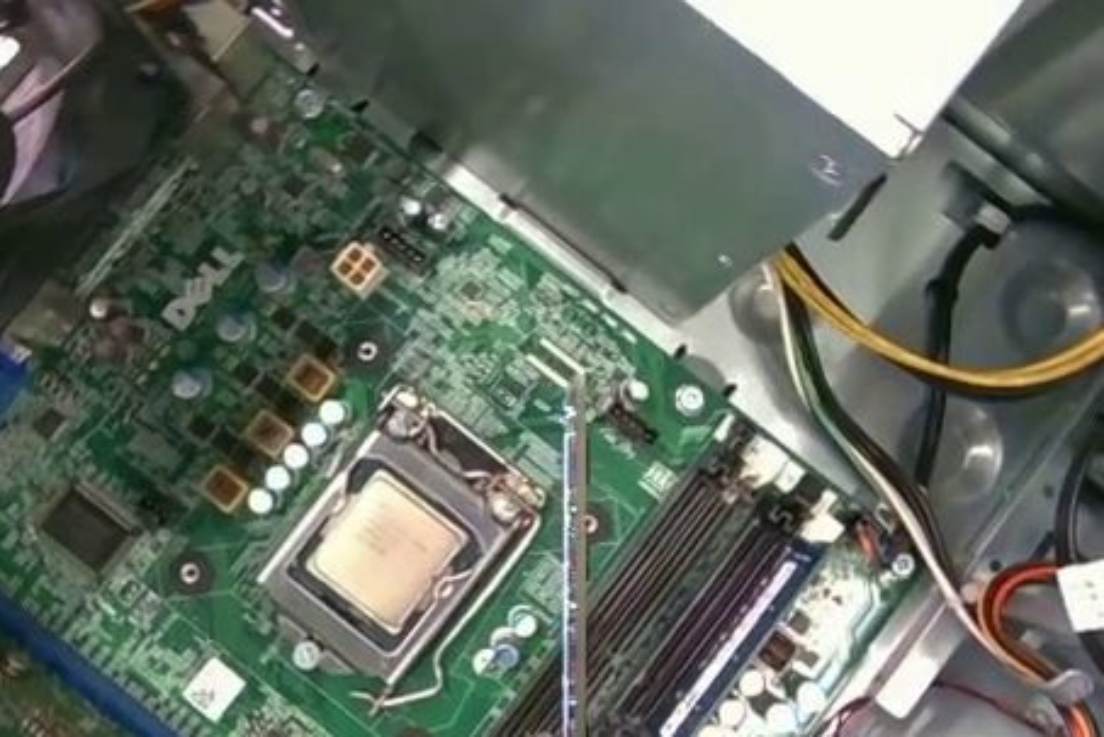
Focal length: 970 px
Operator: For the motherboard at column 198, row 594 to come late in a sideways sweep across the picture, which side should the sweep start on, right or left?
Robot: Right.
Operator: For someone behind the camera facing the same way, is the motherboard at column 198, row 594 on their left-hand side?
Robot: Yes.
